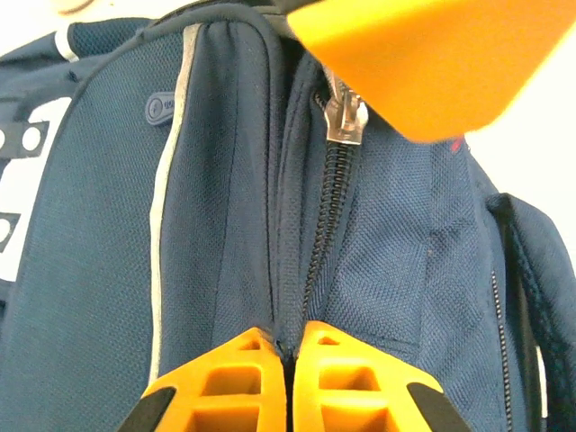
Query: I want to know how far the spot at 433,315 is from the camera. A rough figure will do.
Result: 10 cm.
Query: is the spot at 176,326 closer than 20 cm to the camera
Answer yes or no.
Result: Yes.
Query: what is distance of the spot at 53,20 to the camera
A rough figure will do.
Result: 39 cm.
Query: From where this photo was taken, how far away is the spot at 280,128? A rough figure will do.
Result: 10 cm.
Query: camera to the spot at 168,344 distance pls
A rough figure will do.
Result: 11 cm.
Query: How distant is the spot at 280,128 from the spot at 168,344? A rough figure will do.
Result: 8 cm.
